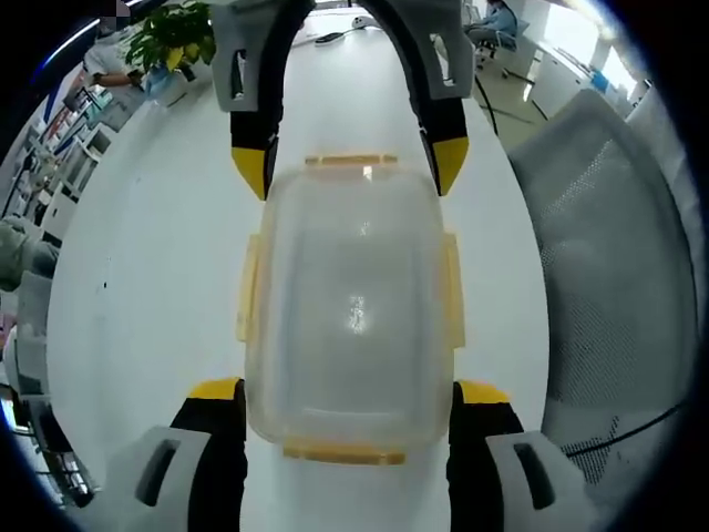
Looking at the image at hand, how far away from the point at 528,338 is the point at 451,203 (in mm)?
153

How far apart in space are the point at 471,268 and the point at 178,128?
0.579m

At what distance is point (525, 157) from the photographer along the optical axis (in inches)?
8.17

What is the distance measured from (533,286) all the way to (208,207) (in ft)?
1.198

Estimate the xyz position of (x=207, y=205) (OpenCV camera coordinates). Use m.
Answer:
(-0.172, -0.082, 0.235)

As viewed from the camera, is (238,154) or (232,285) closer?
(238,154)

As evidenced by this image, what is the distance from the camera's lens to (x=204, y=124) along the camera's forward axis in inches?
11.97

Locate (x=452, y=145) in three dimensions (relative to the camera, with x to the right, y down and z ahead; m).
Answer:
(0.053, -0.066, 0.100)

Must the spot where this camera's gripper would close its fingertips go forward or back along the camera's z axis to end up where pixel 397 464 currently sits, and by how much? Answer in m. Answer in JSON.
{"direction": "forward", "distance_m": 0.019}

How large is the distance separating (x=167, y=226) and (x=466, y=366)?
37.0 cm

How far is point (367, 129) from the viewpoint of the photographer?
25.2cm

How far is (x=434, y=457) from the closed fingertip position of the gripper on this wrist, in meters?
0.128

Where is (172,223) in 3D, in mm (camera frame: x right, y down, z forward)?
(-233, -66, 235)

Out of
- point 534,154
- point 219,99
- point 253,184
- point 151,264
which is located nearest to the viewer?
point 219,99

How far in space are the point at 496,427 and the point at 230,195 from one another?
29.8 centimetres

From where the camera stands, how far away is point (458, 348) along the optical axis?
0.171m

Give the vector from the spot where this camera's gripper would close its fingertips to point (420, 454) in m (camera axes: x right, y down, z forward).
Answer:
(0.060, 0.100, 0.021)

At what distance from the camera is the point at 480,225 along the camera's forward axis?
7.98 inches

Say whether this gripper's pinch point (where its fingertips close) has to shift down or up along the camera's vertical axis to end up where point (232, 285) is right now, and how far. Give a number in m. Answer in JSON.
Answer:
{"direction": "up", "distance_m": 0.040}

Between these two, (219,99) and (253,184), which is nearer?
(219,99)

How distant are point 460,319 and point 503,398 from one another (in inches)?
4.29

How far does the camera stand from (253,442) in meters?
0.156

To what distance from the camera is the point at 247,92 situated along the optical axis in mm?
76

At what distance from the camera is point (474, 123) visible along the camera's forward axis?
0.827 ft

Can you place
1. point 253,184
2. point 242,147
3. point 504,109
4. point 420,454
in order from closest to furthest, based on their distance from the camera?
point 242,147 < point 253,184 < point 420,454 < point 504,109

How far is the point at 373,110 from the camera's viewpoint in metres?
0.266
